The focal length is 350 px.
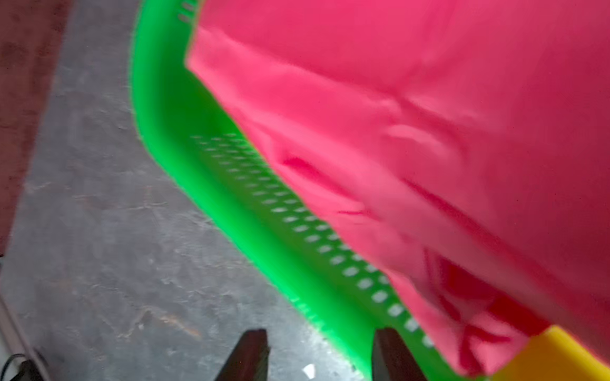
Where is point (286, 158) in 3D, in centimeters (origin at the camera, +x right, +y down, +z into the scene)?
(-0.8, -1.3, 14.7)

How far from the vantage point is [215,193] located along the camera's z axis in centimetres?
17.3

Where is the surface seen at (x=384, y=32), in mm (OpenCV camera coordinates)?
(24, -45, 103)

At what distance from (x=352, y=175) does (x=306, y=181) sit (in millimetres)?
35

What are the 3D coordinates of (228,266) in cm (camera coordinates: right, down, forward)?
(-6.3, 5.7, 30.2)

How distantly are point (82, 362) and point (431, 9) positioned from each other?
0.485 metres

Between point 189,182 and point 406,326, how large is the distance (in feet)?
0.385

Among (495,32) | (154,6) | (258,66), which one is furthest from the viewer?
(154,6)

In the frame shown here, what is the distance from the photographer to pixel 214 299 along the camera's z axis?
1.015ft

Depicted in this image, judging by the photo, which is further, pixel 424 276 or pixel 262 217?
pixel 262 217

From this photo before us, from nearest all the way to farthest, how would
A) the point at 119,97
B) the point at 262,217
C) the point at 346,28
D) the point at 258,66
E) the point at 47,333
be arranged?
the point at 346,28 → the point at 258,66 → the point at 262,217 → the point at 119,97 → the point at 47,333

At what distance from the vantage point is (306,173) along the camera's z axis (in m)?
0.143

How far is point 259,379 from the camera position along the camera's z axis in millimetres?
94

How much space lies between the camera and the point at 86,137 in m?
0.442

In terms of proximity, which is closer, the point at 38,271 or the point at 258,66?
the point at 258,66

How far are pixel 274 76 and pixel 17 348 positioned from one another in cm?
59.2

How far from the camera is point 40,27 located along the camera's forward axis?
1.714ft

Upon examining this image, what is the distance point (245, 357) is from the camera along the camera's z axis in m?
0.086

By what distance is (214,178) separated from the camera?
17.9 centimetres

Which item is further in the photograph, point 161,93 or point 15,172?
point 15,172

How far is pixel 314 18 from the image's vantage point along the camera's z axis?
117mm

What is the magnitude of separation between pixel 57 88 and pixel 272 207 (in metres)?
0.487
